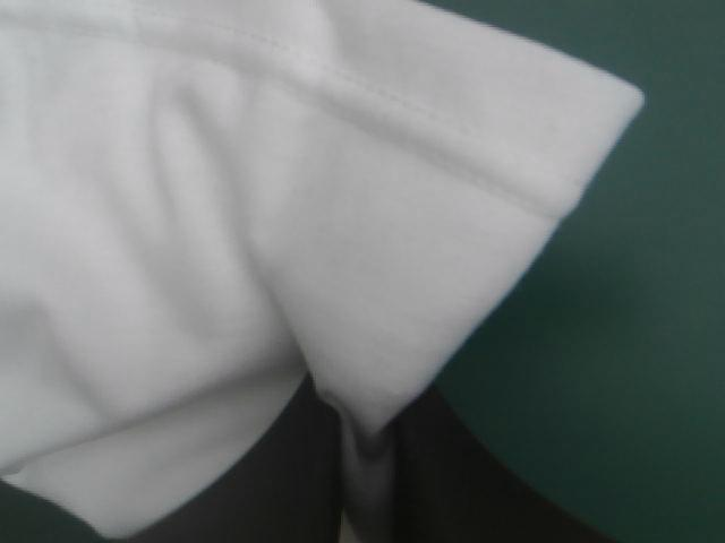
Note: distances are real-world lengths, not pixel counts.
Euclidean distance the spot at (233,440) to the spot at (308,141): 3.0 in
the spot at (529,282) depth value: 5.7 in
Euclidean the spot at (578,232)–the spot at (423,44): 2.3 in
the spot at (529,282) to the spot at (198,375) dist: 3.4 in
